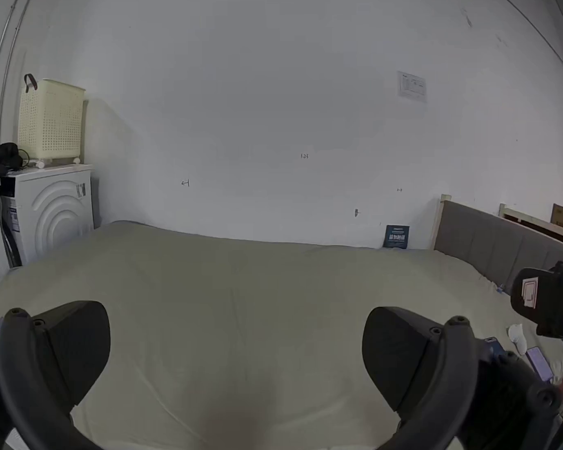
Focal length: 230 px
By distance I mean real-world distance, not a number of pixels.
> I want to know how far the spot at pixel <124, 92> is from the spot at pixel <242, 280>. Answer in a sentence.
A straight line from the spot at pixel <124, 92> to the spot at pixel <242, 280> would be 126.3 cm long.
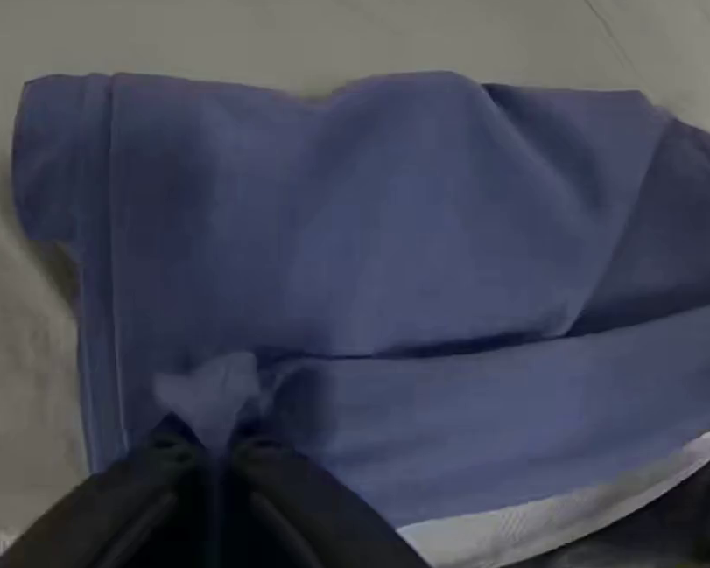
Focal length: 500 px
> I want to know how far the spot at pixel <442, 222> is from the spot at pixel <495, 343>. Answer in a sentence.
A straight line from the spot at pixel <442, 222> to the spot at pixel <495, 343> would be 4.7 cm long.
